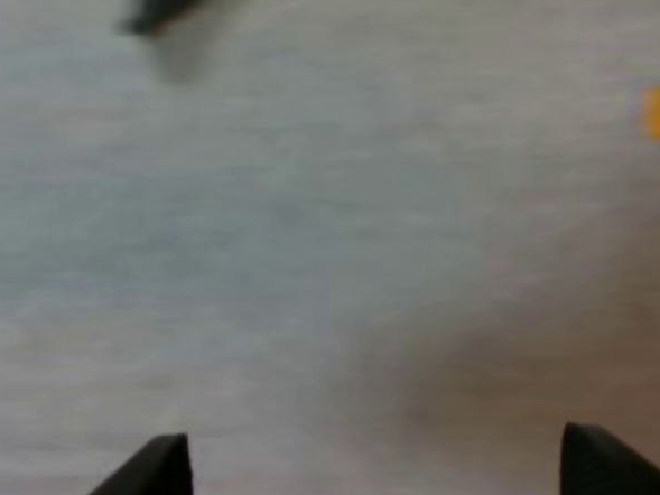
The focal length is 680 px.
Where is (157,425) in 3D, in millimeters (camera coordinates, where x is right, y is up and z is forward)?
(-70, -72, 277)

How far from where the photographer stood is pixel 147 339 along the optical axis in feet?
0.930

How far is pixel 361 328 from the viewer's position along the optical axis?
281 millimetres

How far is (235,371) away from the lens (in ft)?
0.917

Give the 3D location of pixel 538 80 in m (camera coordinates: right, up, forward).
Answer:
(0.090, 0.072, 0.295)

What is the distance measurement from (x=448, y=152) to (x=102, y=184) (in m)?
0.149

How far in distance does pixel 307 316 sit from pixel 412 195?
0.068m

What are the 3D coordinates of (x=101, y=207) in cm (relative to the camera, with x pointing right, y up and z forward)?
(-9.7, 1.7, 29.4)

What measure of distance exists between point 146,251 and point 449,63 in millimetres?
153

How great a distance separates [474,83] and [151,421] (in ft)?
0.643

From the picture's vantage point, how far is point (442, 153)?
29.1cm

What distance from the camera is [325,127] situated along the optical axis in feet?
0.971

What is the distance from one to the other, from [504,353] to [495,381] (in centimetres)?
1.2

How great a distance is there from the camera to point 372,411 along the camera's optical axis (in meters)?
0.275

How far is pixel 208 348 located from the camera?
282 millimetres

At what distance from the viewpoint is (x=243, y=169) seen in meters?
0.294

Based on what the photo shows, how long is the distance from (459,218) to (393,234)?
0.029m

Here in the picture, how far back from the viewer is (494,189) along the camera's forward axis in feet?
0.945
